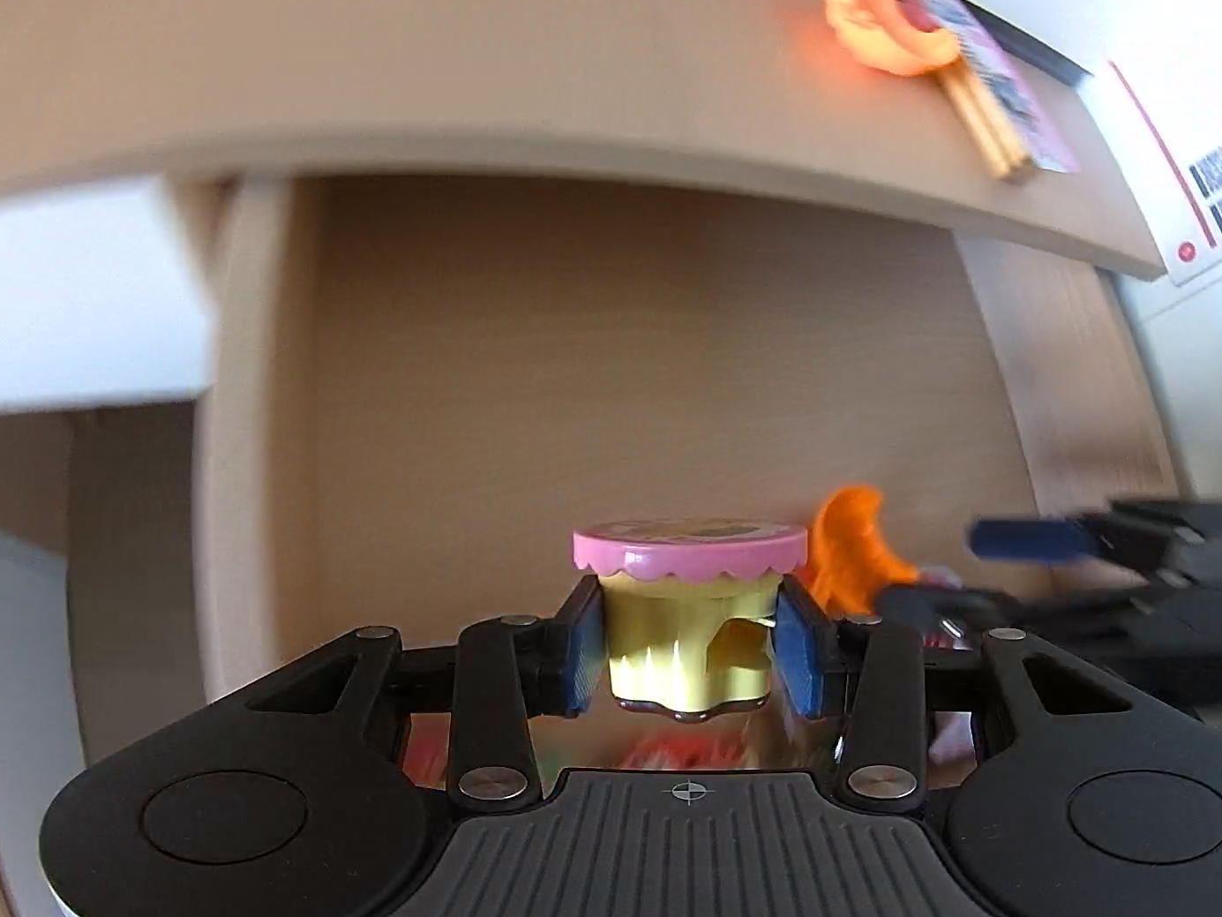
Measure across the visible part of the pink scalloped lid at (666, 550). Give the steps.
Real size: about 4.8 cm
Edges: (573, 550), (806, 550)
Apparent size = 806 - 573 = 233 px
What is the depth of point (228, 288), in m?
0.14
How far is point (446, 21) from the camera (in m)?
0.19
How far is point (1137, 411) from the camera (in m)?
0.32
